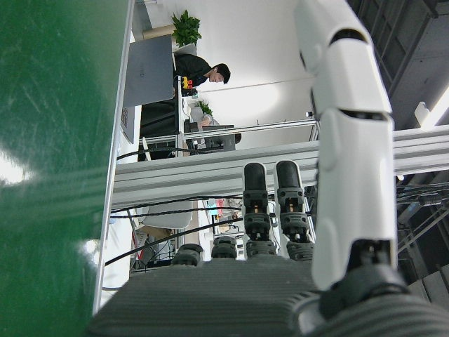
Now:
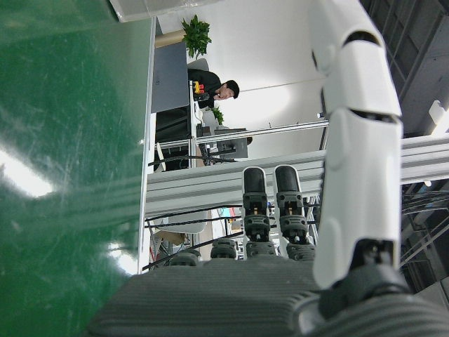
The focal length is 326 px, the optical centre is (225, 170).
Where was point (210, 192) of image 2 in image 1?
[185, 183]
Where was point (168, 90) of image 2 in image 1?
[152, 82]
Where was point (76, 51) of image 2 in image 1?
[30, 25]
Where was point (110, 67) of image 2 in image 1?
[73, 46]
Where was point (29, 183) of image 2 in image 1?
out of view
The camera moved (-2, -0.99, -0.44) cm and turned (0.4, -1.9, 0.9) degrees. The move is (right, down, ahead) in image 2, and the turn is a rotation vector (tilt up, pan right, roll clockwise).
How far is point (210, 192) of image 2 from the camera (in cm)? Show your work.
Same point in image 1: (185, 183)
Lens distortion: small
Without the rotation = (185, 183) rotated by (-0.4, 1.9, -0.9) degrees = (196, 186)
Shift in x = 196 - 210 = -14 px
Pixels from centre = 196 - 225 = -29 px
Depth = (focal length * move right - pixels from centre * move ahead) / shift = (326 * (-2) - (-29) * (-0.44)) / (-14) = (-652 - 12.76) / (-14) = -664.76 / (-14) = 47.5 cm
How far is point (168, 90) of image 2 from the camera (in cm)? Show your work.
Same point in image 1: (152, 82)
Lens distortion: small
Without the rotation = (152, 82) rotated by (-0.4, 1.9, -0.9) degrees = (162, 86)
Shift in x = 162 - 168 = -6 px, too small to triangulate
Depth by eye ≈ 113.6 cm
